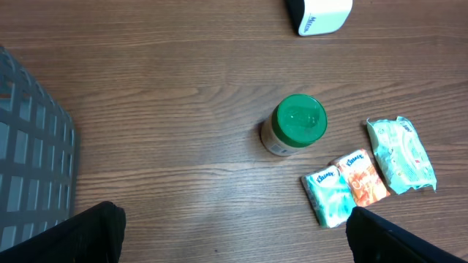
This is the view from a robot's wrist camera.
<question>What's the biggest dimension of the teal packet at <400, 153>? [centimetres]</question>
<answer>10.8 centimeters</answer>
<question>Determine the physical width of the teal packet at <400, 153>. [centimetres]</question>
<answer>7.6 centimeters</answer>
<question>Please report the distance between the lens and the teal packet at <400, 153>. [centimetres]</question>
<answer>36.0 centimeters</answer>
